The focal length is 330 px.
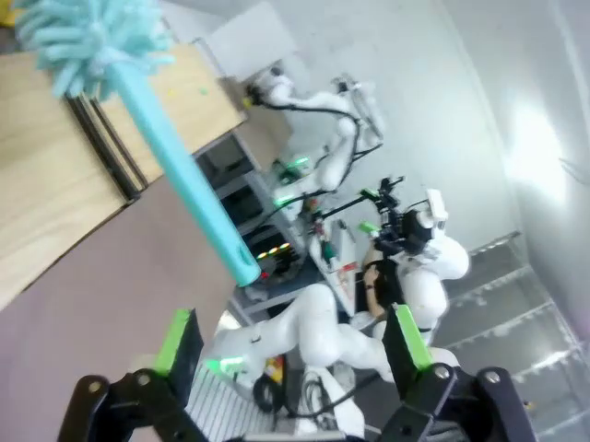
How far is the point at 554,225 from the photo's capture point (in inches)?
109.16

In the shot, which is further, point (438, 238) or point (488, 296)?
point (488, 296)

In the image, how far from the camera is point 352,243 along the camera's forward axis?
318.1 centimetres

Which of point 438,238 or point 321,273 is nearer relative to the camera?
point 438,238

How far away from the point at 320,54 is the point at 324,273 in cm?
258.1

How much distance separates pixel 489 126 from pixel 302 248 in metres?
2.886

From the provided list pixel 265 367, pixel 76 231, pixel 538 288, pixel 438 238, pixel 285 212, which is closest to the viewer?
pixel 76 231

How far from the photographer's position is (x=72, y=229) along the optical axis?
0.789 feet

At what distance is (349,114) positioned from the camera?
183.2 cm

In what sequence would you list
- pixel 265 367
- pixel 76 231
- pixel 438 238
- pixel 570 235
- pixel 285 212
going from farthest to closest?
pixel 570 235 → pixel 285 212 → pixel 265 367 → pixel 438 238 → pixel 76 231

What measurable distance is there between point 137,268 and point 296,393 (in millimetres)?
815

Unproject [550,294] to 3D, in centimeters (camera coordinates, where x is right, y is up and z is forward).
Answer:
(295.9, -74.3, 290.5)

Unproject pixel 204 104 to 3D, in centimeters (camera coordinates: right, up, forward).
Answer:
(-15.1, 22.3, 56.1)

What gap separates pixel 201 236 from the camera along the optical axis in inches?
38.17

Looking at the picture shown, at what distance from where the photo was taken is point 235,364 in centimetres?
99.7

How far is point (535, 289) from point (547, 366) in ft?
3.579

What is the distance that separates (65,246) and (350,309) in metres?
2.388

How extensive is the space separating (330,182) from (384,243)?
52.44 inches

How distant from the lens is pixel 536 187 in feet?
9.551

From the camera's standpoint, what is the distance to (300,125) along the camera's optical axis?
3.535m

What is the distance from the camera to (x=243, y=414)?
0.993 meters

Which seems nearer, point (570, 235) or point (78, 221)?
point (78, 221)

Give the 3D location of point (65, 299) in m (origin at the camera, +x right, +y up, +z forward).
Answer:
(-0.402, -0.129, 0.503)
